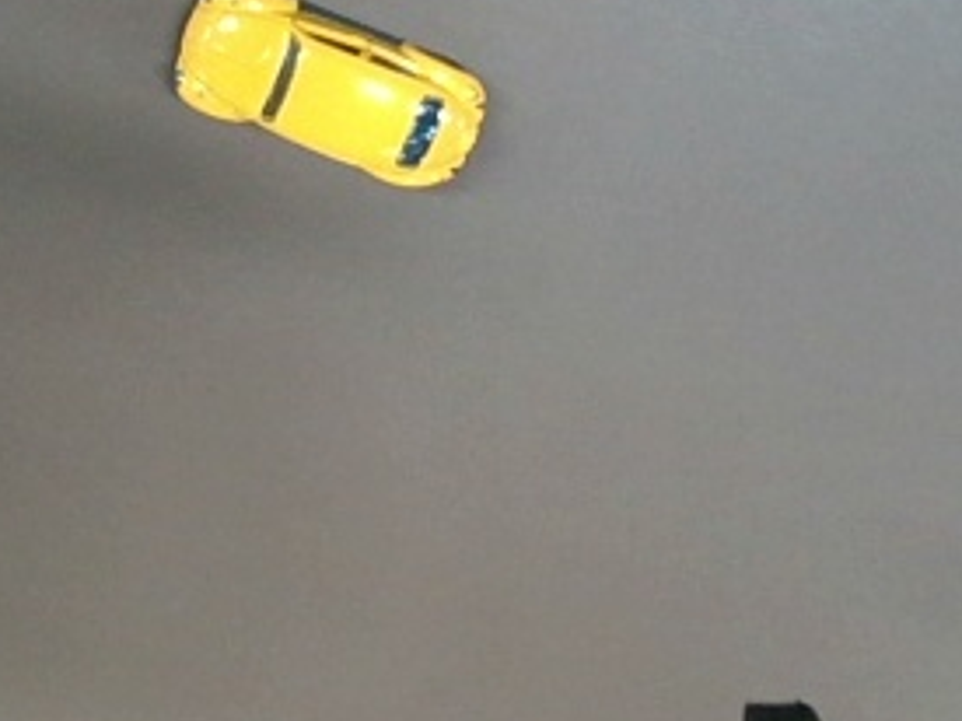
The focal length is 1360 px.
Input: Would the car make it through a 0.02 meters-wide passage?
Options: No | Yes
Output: No
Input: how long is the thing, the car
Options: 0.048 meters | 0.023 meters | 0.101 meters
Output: 0.101 meters
